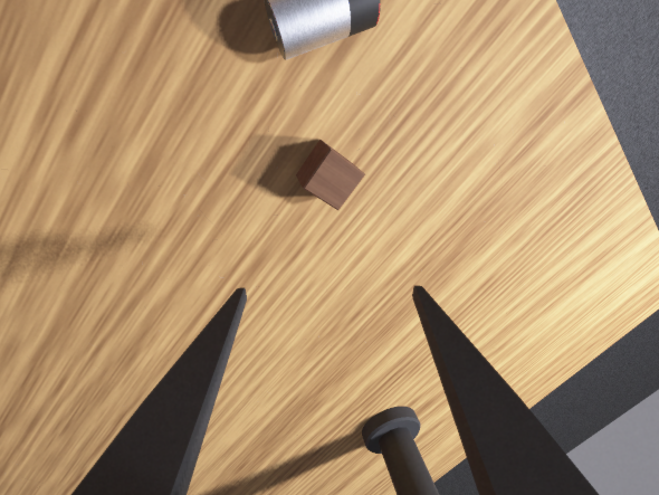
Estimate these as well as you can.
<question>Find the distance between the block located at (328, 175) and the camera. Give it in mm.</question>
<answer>Roughly 215 millimeters from the viewpoint.</answer>
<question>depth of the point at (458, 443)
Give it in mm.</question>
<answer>About 577 millimeters.</answer>
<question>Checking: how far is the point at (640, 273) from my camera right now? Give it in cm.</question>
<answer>That's 44 centimeters.</answer>
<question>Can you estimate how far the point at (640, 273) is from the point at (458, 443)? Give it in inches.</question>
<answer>About 16 inches, straight-line.</answer>
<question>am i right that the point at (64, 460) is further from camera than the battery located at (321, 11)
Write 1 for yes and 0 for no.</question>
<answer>1</answer>
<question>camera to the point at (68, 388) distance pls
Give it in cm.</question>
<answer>Approximately 29 centimeters.</answer>
